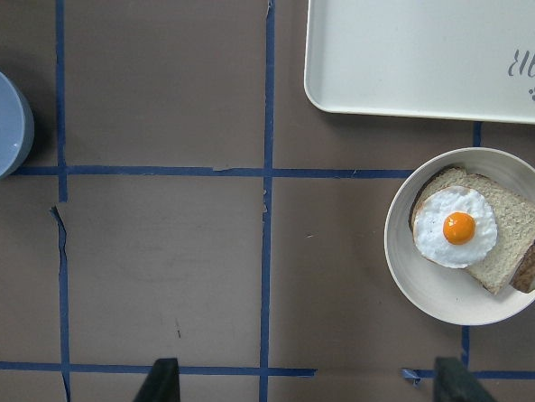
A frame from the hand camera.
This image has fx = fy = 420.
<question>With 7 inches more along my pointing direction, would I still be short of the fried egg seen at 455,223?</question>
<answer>yes</answer>
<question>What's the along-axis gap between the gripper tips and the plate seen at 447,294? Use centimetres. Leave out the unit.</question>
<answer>32.5</answer>
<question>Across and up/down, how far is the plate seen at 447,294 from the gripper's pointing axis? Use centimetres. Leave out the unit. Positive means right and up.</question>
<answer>+19.2, -6.8</answer>
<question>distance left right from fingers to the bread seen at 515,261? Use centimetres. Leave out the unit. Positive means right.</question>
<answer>+25.8</answer>
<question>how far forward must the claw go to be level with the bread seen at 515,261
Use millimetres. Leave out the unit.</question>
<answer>306</answer>
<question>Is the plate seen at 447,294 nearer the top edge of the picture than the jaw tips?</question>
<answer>yes</answer>
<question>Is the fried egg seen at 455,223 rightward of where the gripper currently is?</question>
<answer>yes</answer>
